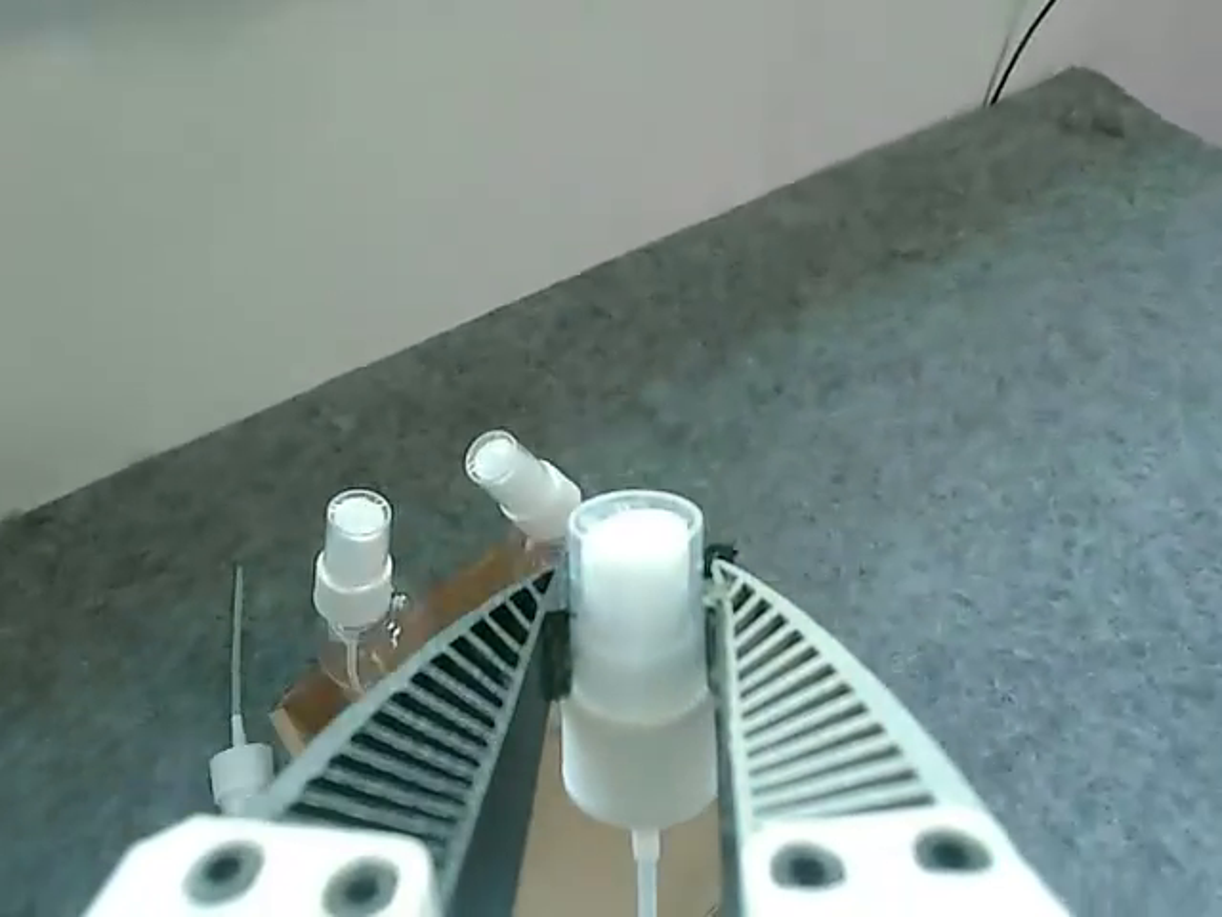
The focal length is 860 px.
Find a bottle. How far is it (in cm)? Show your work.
Pixel: (358, 602)
Opposite edges: (313, 597), (391, 590)
Size in the image = sqrt((391 - 313)^2 + (597 - 590)^2) = 78 px
Real size: about 2.3 cm
Depth = focal length * real size / size in the image = 860 * 2.3 / 78 = 25.4 cm
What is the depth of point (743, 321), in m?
0.49
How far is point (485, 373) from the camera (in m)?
0.47
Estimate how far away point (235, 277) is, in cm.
40.8
